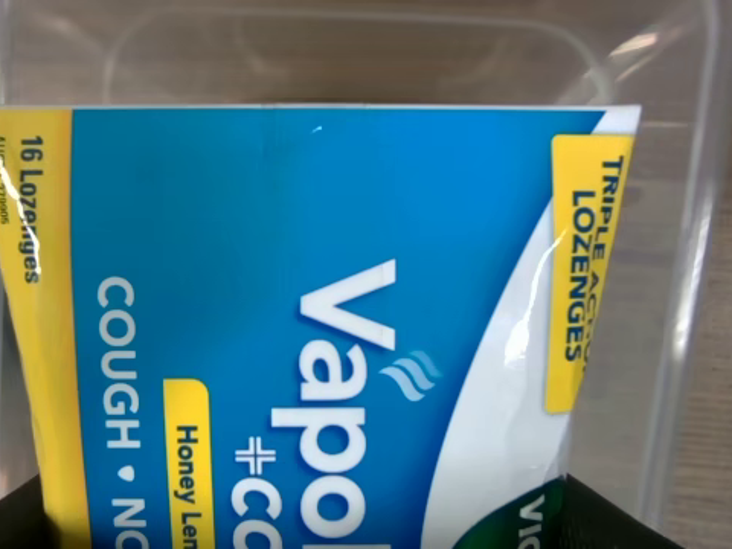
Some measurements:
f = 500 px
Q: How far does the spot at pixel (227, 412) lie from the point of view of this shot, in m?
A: 0.064 metres
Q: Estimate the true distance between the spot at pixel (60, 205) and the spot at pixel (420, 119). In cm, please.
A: 4.6 centimetres
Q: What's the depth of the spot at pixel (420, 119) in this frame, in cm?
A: 6.3 centimetres
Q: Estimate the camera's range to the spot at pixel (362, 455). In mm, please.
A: 67 millimetres
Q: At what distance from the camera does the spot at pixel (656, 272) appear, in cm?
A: 18.5 centimetres
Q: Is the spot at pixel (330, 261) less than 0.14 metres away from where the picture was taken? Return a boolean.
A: true
